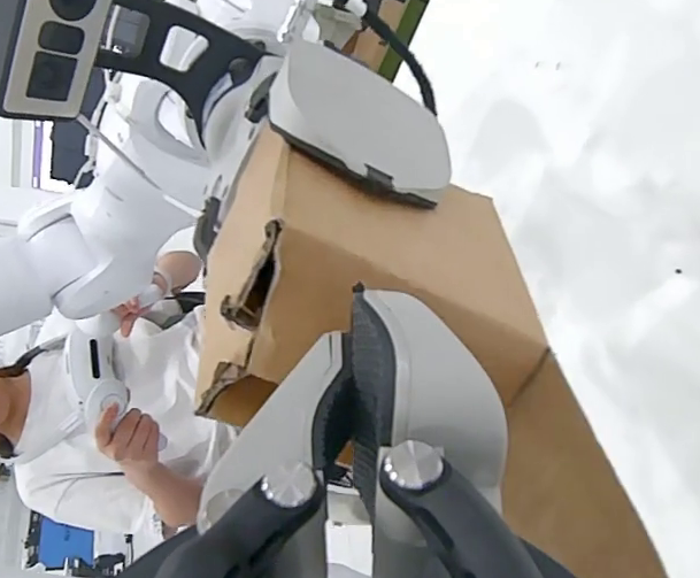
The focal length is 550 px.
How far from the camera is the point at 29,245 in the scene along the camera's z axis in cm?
46.6

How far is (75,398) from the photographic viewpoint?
87.2cm

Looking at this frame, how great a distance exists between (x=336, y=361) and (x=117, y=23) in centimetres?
20.5

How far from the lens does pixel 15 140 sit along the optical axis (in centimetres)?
522.6

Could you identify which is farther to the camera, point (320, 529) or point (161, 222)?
point (161, 222)

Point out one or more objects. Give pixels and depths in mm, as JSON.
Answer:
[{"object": "carton", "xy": [390, 254], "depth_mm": 140}]

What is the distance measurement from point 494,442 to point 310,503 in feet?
0.111

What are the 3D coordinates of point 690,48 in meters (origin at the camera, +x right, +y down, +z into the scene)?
(0.189, -0.136, 0.299)

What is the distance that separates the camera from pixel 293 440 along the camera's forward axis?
93 millimetres

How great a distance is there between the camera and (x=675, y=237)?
29.7cm

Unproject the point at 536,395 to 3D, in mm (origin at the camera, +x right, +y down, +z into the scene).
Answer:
(50, 29, 146)

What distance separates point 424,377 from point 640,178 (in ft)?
0.951

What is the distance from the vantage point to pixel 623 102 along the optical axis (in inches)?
13.32

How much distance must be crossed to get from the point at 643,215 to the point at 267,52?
229mm

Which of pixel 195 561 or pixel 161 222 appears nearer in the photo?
pixel 195 561

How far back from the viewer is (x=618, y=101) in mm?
341

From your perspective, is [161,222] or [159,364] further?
[159,364]

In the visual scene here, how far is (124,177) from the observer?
1.242 ft
